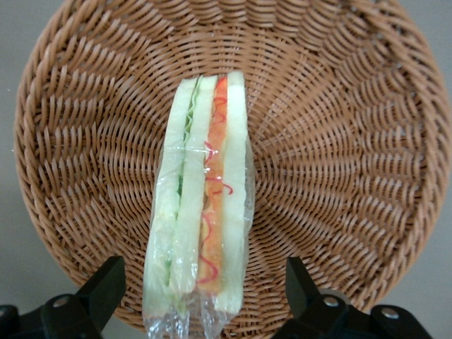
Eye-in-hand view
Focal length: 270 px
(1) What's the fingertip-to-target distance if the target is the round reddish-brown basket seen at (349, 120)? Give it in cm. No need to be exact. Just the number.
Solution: 15
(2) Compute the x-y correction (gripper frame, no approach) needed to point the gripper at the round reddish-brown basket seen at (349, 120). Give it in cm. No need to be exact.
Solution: right 11, up 8
